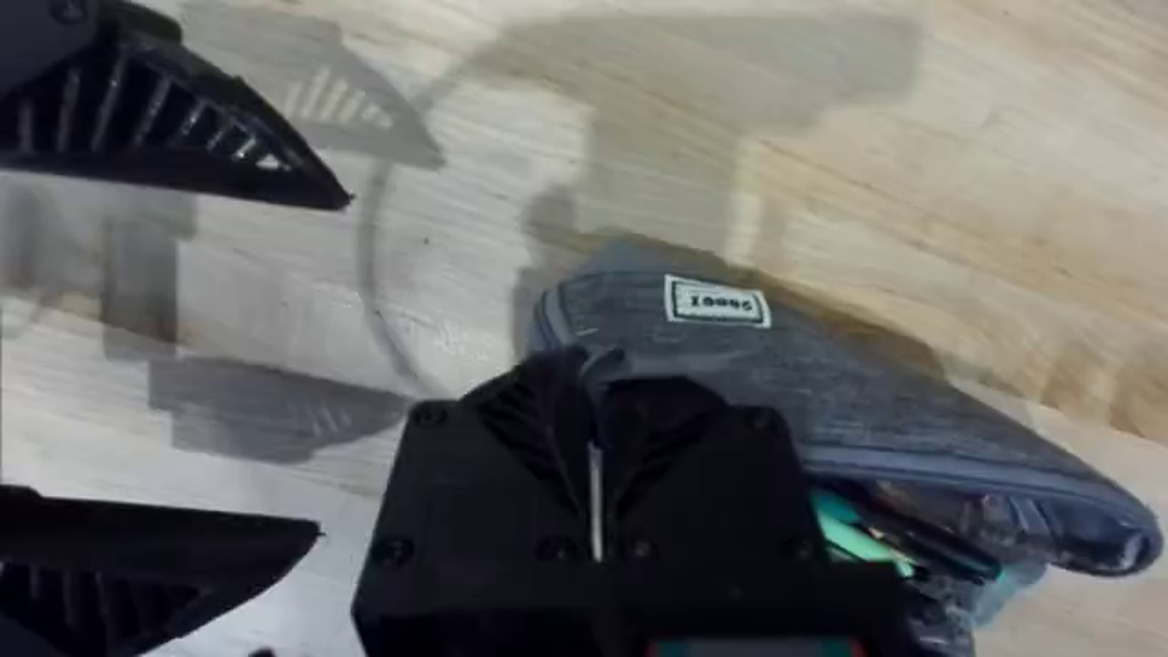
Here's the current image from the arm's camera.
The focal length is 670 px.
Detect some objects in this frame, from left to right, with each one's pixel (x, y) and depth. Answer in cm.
1. teal pen: [834, 513], 26.6 cm
2. black pen: [933, 546], 26.6 cm

